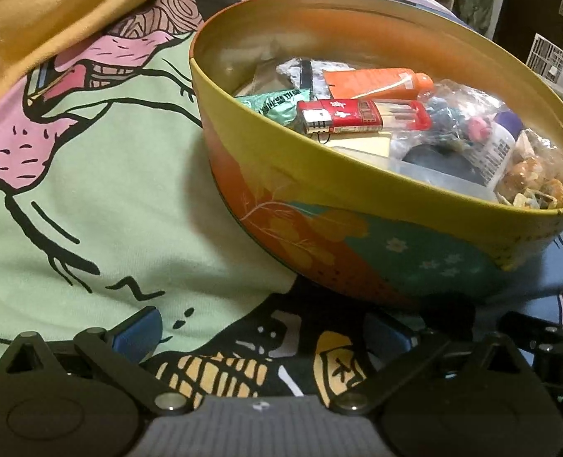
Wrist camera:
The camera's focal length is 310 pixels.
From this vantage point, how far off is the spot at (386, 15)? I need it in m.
0.233 m

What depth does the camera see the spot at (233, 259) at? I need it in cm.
14.8 cm

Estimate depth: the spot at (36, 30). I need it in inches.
8.9 in

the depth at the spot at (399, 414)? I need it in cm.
5.3 cm

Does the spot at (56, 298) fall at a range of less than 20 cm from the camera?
yes

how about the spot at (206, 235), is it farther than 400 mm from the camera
no

